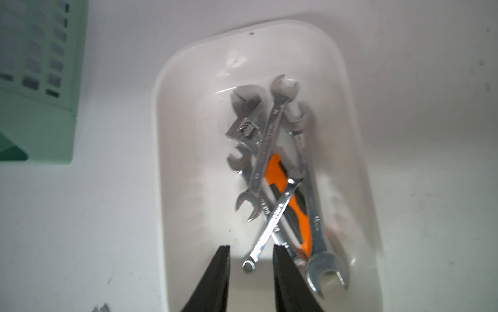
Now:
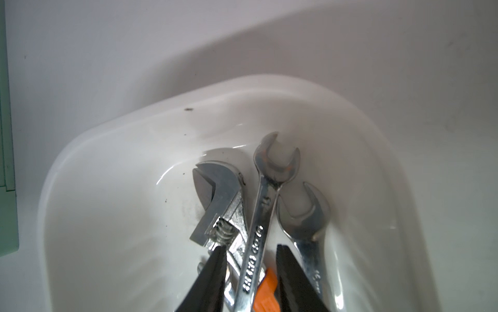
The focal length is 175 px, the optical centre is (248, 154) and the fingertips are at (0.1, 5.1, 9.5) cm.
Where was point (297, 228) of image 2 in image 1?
[292, 126]
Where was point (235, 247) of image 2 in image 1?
[255, 139]
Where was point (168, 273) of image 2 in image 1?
[202, 167]
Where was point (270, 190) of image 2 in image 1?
[277, 104]
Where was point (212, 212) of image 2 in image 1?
[242, 117]
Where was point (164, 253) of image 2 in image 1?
[201, 154]
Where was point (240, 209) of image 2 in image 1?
[259, 116]
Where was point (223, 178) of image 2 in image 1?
[251, 97]
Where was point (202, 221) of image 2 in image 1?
[235, 123]
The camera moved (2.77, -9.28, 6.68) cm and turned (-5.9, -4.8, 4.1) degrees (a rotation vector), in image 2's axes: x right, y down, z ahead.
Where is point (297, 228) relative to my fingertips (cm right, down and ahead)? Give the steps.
In image 1: (292, 126)
Lens distortion: small
Without the rotation = (292, 126) rotated by (5.9, 4.8, -4.1) degrees = (306, 102)
Parallax in y = 102 - 228 = -126 px
Pixels from centre = 102 - 154 = -52 px
Depth = (focal length * move down - pixels from centre * move ahead) / parallax = (175 * (-9.28) - (-52) * 6.68) / (-126) = (-1624 - (-347.36)) / (-126) = -1276.64 / (-126) = 10.1 cm
Right of the camera ~ 2.8 cm
Down from the camera ~ 4.0 cm
From the fingertips = (right, down, depth) - fingertips = (2.8, 4.0, 10.1) - (0.1, 5.1, 9.5) = (2.7, -1.1, 0.6) cm
Between the fingers? maybe
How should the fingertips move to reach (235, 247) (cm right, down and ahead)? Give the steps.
In image 1: (255, 139)
Lens distortion: small, but non-square pixels can throw off triangulation
Depth by eye ~ 11.4 cm
Right of the camera ~ -0.8 cm
Down from the camera ~ 5.6 cm
From the fingertips = (right, down, depth) - fingertips = (-0.8, 5.6, 11.4) - (0.1, 5.1, 9.5) = (-0.9, 0.5, 1.9) cm
Between the fingers? maybe
